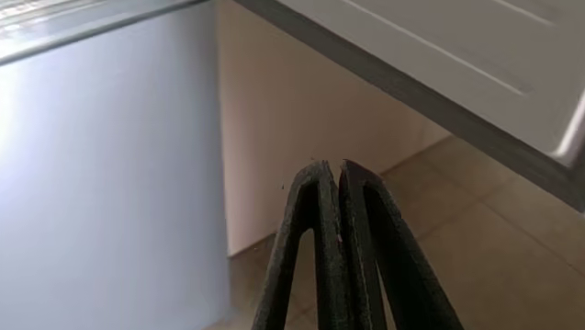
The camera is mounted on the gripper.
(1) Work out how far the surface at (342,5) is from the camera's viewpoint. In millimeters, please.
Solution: 519 mm from the camera.
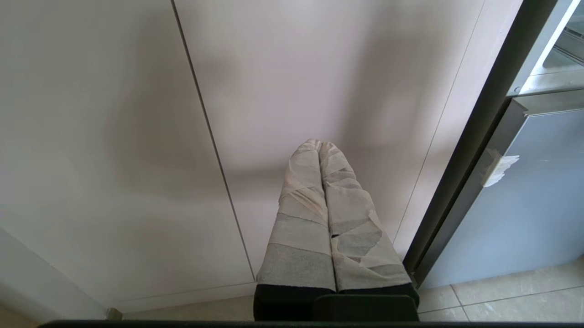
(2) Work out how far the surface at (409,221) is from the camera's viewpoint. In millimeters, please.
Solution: 912 mm from the camera.
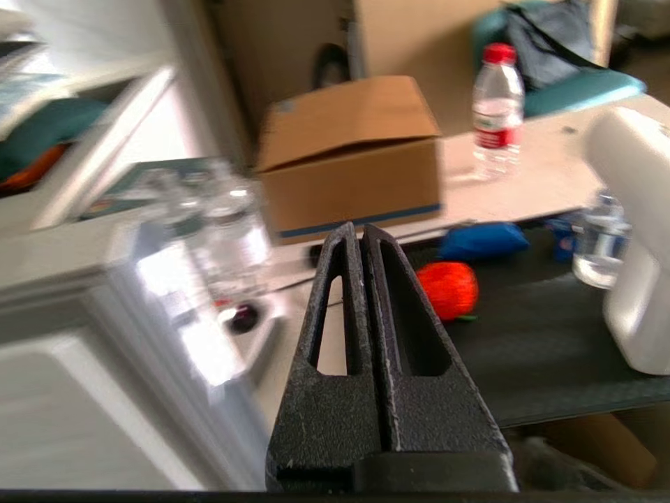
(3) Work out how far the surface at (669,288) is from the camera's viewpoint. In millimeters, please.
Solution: 389 mm from the camera.
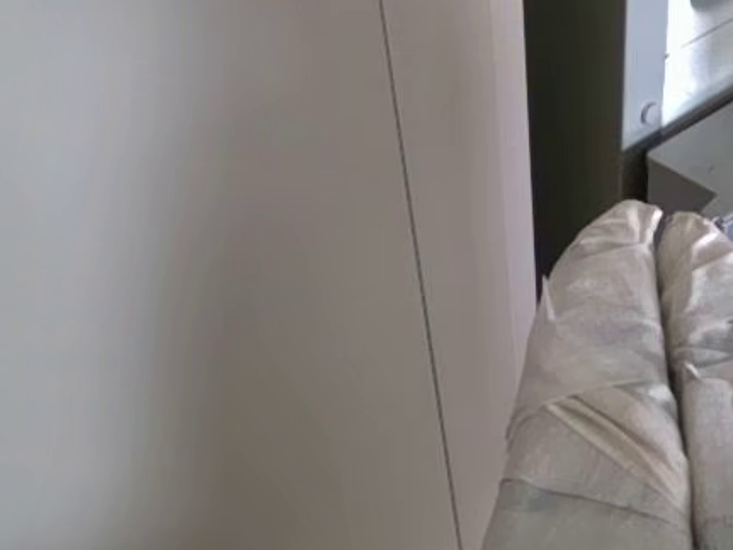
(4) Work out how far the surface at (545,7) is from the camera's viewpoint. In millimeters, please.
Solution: 498 mm from the camera.
